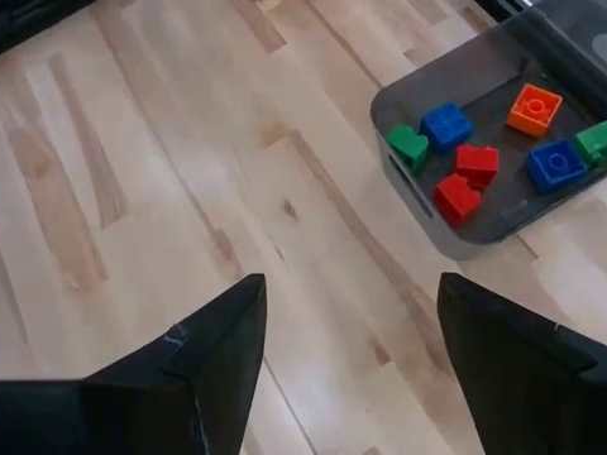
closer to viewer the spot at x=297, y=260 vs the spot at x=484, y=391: spot at x=484, y=391
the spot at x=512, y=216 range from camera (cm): 33.5
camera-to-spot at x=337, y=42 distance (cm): 42.4
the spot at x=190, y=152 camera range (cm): 41.1
